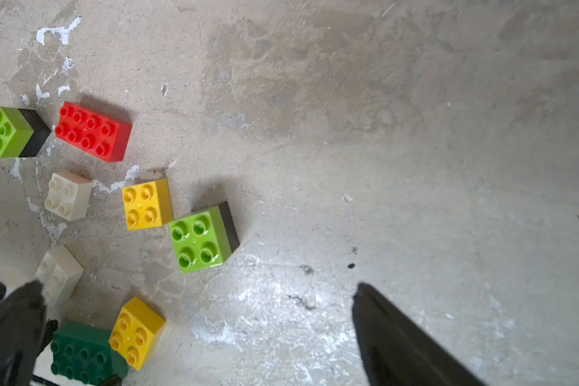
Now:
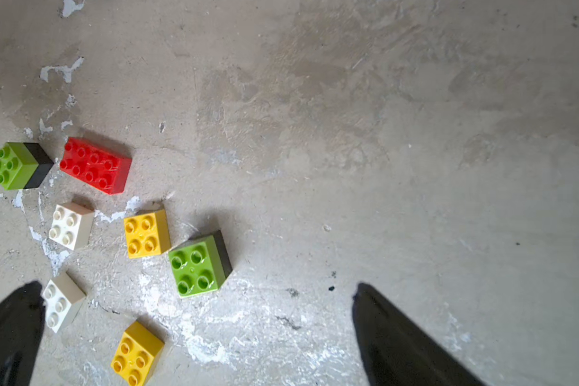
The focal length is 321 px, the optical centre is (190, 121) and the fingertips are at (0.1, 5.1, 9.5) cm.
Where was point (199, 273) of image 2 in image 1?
[201, 245]
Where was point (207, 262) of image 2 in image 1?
[210, 234]
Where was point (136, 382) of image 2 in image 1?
[135, 361]
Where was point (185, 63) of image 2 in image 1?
[190, 18]
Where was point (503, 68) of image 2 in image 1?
[571, 8]
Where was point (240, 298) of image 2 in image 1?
[247, 275]
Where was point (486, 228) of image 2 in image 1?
[540, 199]
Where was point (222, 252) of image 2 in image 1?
[229, 224]
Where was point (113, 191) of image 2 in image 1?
[111, 159]
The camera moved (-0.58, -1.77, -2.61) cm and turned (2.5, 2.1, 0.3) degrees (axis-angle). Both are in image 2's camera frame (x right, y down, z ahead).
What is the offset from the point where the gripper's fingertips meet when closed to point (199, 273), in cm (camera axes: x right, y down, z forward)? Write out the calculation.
Same point in image 1: (201, 245)
Lens distortion: small, but non-square pixels can throw off triangulation
Depth by eye ≈ 22.7 cm
Right of the camera ≈ 0.6 cm
Down from the camera ≈ 10.1 cm
Offset = (right, down, depth) − fingertips = (0.6, 10.1, 22.7) − (0.1, 5.1, 9.5) = (0.5, 5.0, 13.2) cm
Between the fingers? no
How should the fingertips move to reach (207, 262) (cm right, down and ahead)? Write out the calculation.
Same point in image 1: (210, 234)
Lens distortion: small, but non-square pixels can throw off triangulation
Depth by eye ≈ 22.6 cm
Right of the camera ≈ 1.2 cm
Down from the camera ≈ 9.3 cm
Offset = (right, down, depth) − fingertips = (1.2, 9.3, 22.6) − (0.1, 5.1, 9.5) = (1.1, 4.2, 13.1) cm
Between the fingers? no
